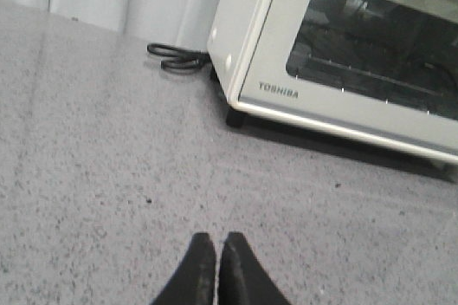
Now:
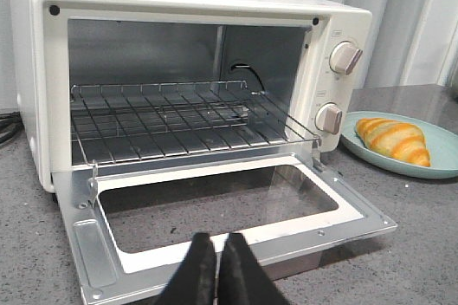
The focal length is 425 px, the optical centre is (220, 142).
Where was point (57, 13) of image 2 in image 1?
out of view
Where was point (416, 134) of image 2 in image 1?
out of view
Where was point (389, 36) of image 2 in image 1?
out of view
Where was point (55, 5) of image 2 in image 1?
out of view
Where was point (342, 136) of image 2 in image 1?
out of view
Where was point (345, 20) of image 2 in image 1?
out of view
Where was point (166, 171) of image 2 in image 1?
[345, 128]
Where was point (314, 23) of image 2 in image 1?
out of view
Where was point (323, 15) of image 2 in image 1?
out of view
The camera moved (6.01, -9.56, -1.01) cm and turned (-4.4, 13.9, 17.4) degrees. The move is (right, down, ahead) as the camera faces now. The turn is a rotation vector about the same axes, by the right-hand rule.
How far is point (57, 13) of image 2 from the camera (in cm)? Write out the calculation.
Match in image 1: out of view, so can't triangulate
Depth ≈ 33.4 cm
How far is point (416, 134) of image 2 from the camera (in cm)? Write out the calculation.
Match in image 1: out of view, so can't triangulate
Depth ≈ 60.0 cm
